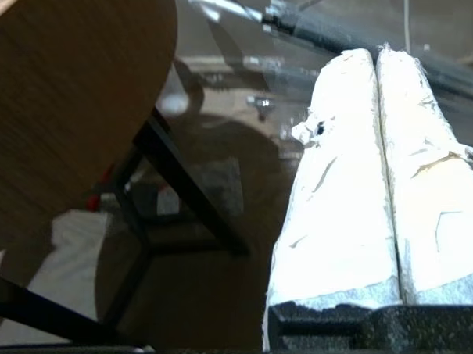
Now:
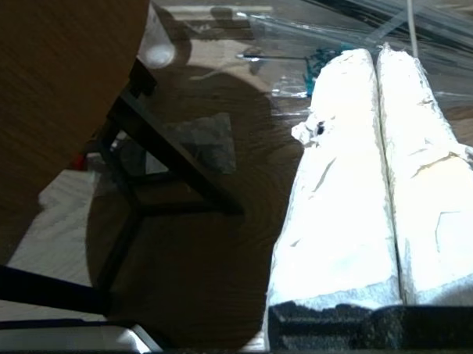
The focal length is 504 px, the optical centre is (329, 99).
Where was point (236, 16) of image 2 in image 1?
[248, 62]
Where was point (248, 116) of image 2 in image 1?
[256, 161]
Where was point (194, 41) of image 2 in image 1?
[207, 91]
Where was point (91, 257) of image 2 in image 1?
[99, 296]
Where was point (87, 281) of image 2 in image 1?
[95, 318]
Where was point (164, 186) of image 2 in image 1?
[174, 226]
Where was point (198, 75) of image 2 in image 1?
[210, 123]
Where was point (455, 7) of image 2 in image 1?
[451, 59]
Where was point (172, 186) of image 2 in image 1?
[181, 227]
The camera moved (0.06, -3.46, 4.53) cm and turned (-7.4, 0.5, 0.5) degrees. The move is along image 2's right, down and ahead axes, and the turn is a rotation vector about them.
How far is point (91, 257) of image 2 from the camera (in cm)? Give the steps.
In image 1: (99, 296)
Lens distortion: small
Without the rotation = (99, 296) rotated by (7.4, -0.5, -0.5) degrees = (105, 227)
Shift in y = 227 - 257 = -30 px
Pixels from centre = 227 - 99 = 128 px
Depth = (focal length × move down - pixels from centre × move ahead) / shift = (504 × (-3.46) - 128 × 4.53) / (-30) = (-1743.84 - 579.84) / (-30) = -2323.68 / (-30) = 77.5 cm
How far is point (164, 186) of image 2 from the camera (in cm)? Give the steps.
In image 1: (174, 226)
Lens distortion: small
Without the rotation = (174, 226) rotated by (7.4, -0.5, -0.5) degrees = (174, 160)
Shift in y = 160 - 186 = -26 px
Pixels from centre = 160 - 99 = 61 px
Depth = (focal length × move down - pixels from centre × move ahead) / shift = (504 × (-3.46) - 61 × 4.53) / (-26) = (-1743.84 - 276.33) / (-26) = -2020.17 / (-26) = 77.7 cm
